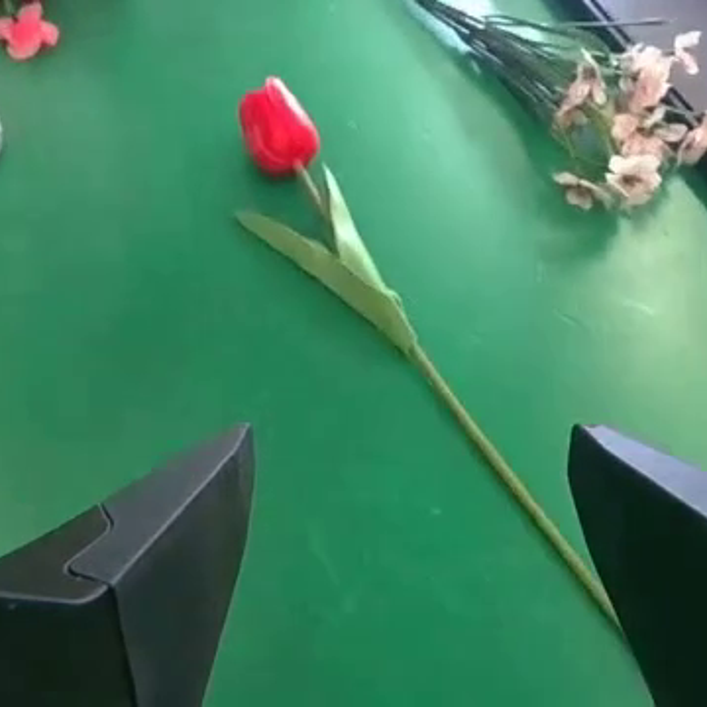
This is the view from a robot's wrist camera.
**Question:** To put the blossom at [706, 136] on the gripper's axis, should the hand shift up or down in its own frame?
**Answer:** In the gripper's own frame, pointing straight at the blossom at [706, 136] requires the gripper to move up.

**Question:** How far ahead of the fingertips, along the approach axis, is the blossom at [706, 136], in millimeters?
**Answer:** The axial distance from the jaws to the blossom at [706, 136] is 310 millimeters.

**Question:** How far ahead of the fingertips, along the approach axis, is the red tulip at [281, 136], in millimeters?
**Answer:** The axial distance from the jaws to the red tulip at [281, 136] is 224 millimeters.

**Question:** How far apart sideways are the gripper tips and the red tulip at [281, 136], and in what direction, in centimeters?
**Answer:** Relative to the jaws, the side-to-side position of the red tulip at [281, 136] is 5.3 centimeters to the left.

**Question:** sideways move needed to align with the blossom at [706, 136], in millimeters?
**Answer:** I need to move sideways to line up with the blossom at [706, 136], and the move is 193 millimeters to the right.

